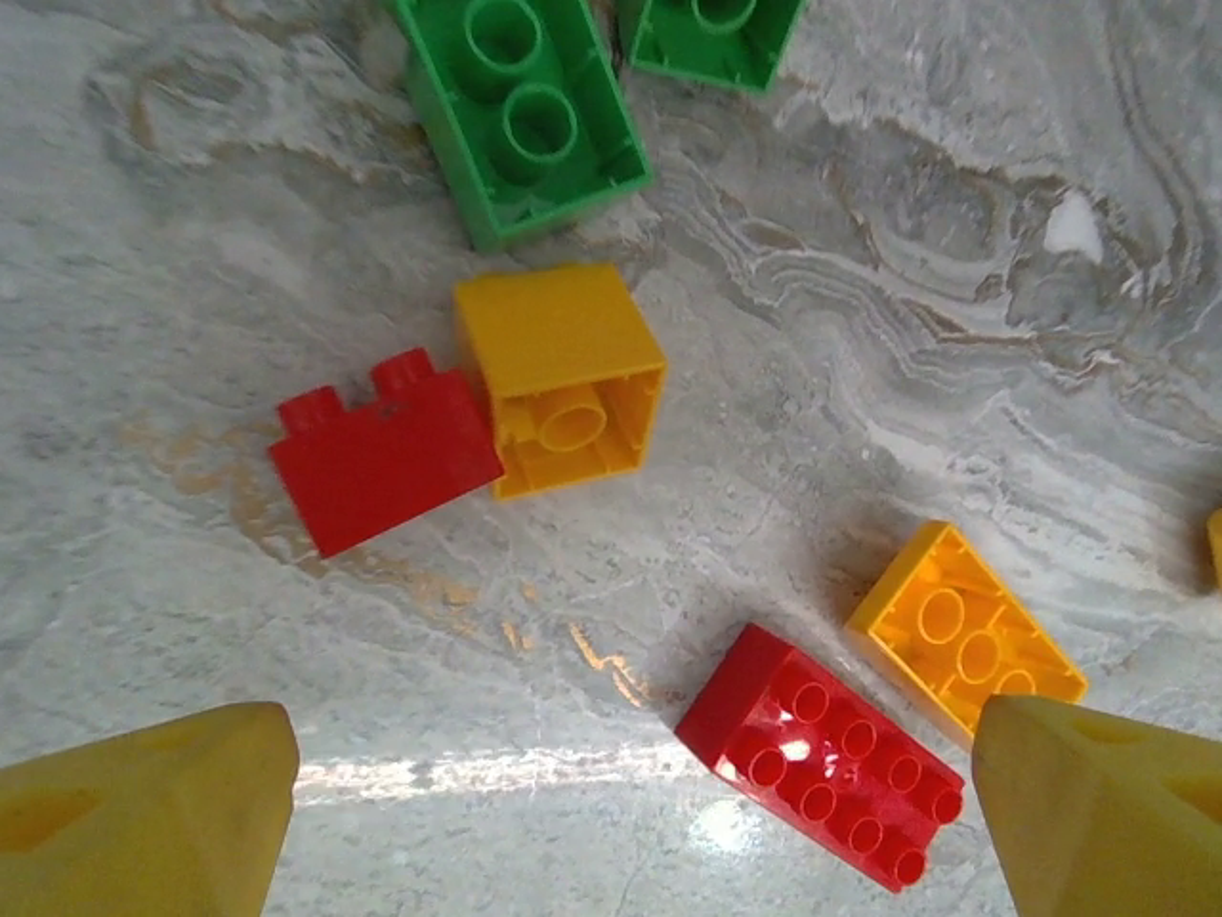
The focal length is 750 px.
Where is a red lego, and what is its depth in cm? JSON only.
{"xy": [774, 725], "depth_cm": 15.9}
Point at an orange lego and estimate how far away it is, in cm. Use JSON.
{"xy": [940, 625], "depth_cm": 17.1}
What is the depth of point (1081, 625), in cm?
21.4
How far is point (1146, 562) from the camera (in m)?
0.221
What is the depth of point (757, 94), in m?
0.167
